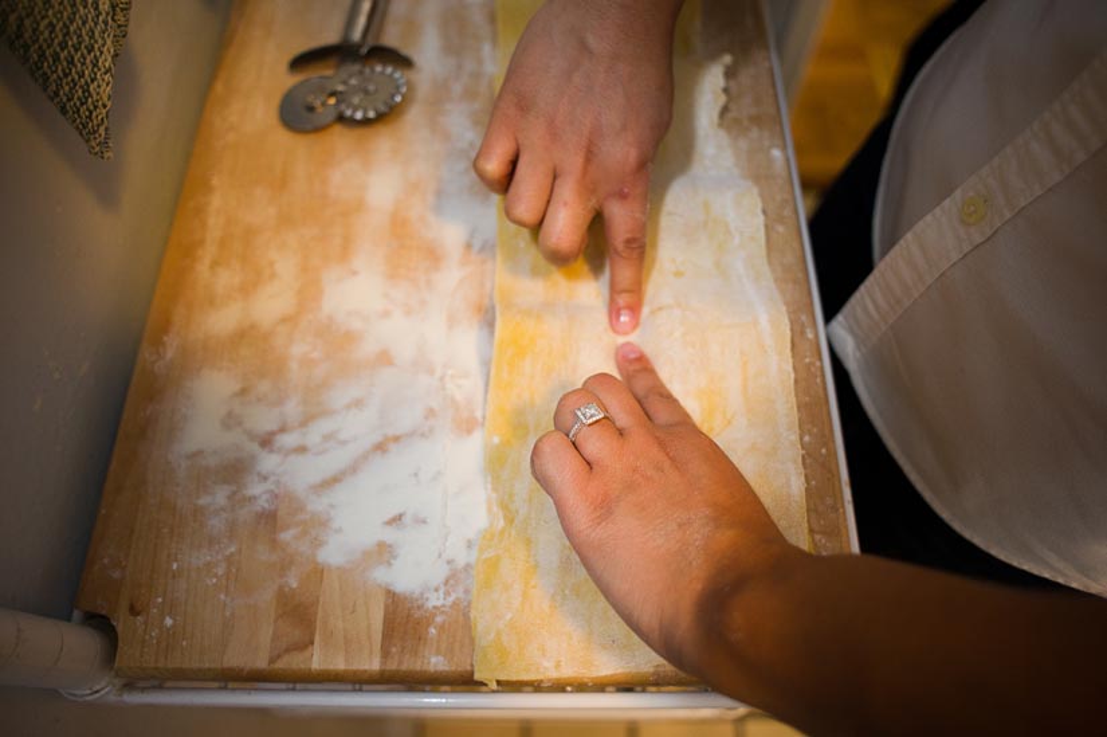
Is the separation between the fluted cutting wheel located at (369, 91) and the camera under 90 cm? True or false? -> True
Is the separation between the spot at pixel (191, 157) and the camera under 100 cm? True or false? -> True
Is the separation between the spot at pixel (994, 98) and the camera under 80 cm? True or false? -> True
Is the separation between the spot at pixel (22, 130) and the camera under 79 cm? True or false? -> True
